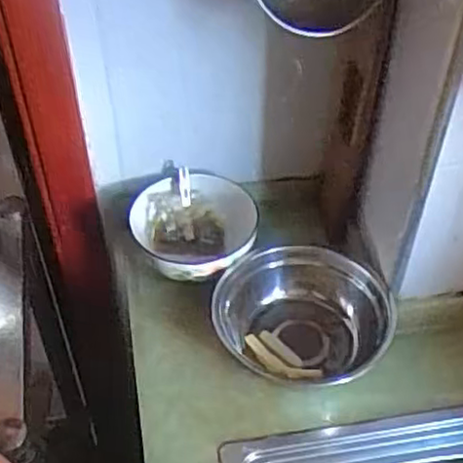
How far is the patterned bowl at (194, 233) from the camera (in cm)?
86.4
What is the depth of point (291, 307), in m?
0.751
